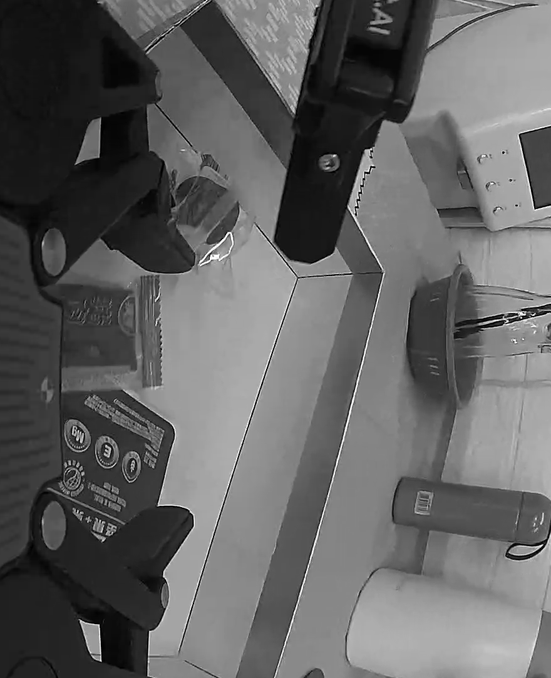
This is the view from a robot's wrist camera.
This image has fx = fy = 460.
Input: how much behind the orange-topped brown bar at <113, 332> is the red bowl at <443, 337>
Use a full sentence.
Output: Behind the orange-topped brown bar at <113, 332>, at a greater camera distance, sits the red bowl at <443, 337>, by 0.306 m.
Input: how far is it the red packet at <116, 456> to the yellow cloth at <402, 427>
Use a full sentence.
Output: Between the red packet at <116, 456> and the yellow cloth at <402, 427>, the distance is 0.418 m.
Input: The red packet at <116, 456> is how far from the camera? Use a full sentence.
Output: The red packet at <116, 456> has a depth from the camera of 0.198 m.
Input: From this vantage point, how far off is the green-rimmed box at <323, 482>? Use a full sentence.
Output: The green-rimmed box at <323, 482> appears at a camera distance of 0.249 m.
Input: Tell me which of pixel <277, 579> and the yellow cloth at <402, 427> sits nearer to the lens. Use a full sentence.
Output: Comparing how far pixel <277, 579> and the yellow cloth at <402, 427> are from the camera, the nearer is pixel <277, 579>.
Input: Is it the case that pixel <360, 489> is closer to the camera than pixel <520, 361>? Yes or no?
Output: Yes
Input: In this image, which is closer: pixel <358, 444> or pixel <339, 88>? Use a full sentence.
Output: Of pixel <339, 88> and pixel <358, 444>, the one nearer the lens is pixel <339, 88>.
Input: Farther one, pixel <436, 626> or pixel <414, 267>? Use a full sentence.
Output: Out of pixel <436, 626> and pixel <414, 267>, the one further from the camera is pixel <414, 267>.
